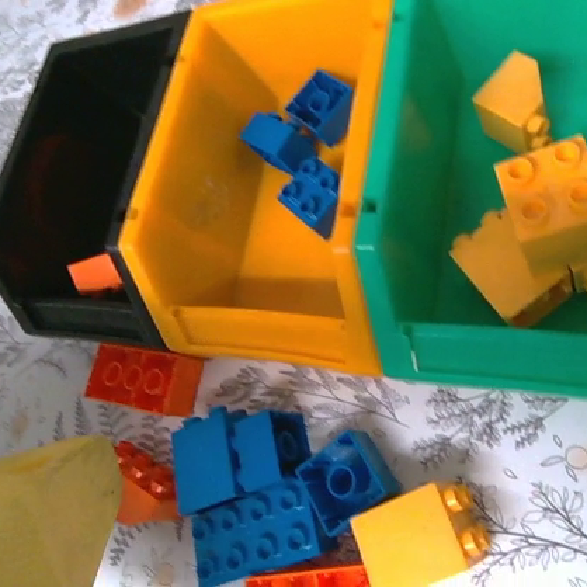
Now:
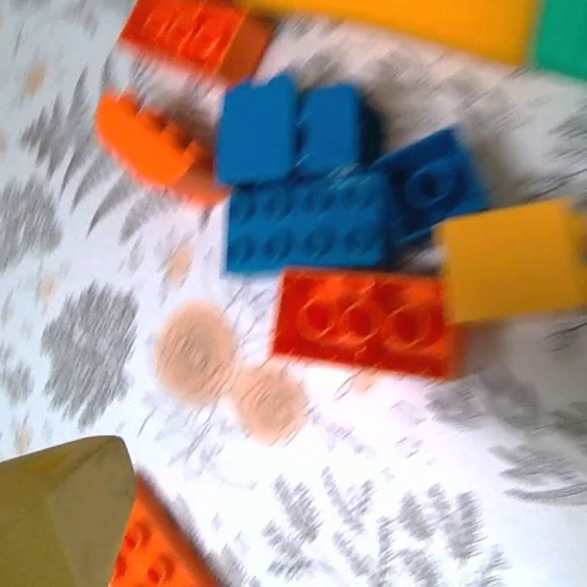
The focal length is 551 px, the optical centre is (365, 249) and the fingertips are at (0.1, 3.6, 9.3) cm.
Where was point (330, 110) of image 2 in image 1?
[255, 434]
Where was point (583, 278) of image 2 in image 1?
[475, 535]
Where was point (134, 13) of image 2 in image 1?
[93, 369]
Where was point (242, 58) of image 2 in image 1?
[182, 393]
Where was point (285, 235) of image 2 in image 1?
[241, 547]
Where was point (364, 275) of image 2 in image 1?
[308, 573]
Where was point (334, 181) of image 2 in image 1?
[269, 493]
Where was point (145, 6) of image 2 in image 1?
[101, 363]
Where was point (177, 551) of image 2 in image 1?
out of view
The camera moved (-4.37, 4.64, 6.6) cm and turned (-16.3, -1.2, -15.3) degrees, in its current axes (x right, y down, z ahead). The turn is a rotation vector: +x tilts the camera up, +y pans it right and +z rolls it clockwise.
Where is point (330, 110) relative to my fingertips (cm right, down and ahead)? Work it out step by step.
Match in image 1: (255, 434)
Lens distortion: small
Corrected for the turn = (255, 434) rotated by (16.3, 1.2, 15.3) degrees = (249, 240)
Parallax in y = 240 - 110 = 130 px
Pixels from centre = 240 - 249 = -9 px
Depth = (focal length * move down - pixels from centre * move ahead) / parallax = (551 * 4.64 - (-9) * 6.6) / 130 = (2556.64 - (-59.4)) / 130 = 2616.04 / 130 = 20.1 cm
Right of the camera = (x - centre x) * depth / focal length = (330 - 365) * 20.1 / 551 = -1.3 cm
Down from the camera = (y - centre y) * depth / focal length = (110 - 249) * 20.1 / 551 = -5.1 cm
From the fingertips = (right, down, depth) - fingertips = (-1.3, -5.1, 20.1) - (0.1, 3.6, 9.3) = (-1.4, -8.7, 10.8) cm
Is that point where the fingertips would close? no
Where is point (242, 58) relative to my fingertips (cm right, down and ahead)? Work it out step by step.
Match in image 1: (182, 393)
Lens distortion: small
Corrected for the turn = (182, 393) rotated by (16.3, 1.2, 15.3) degrees = (188, 184)
Parallax in y = 184 - 58 = 126 px
Pixels from centre = 184 - 249 = -65 px
Depth = (focal length * move down - pixels from centre * move ahead) / parallax = (551 * 4.64 - (-65) * 6.6) / 126 = (2556.64 - (-429)) / 126 = 2985.64 / 126 = 23.7 cm
Right of the camera = (x - centre x) * depth / focal length = (242 - 365) * 23.7 / 551 = -5.3 cm
Down from the camera = (y - centre y) * depth / focal length = (58 - 249) * 23.7 / 551 = -8.2 cm
From the fingertips = (right, down, depth) - fingertips = (-5.3, -8.2, 23.7) - (0.1, 3.6, 9.3) = (-5.4, -11.8, 14.4) cm
Is that point where the fingertips would close? no
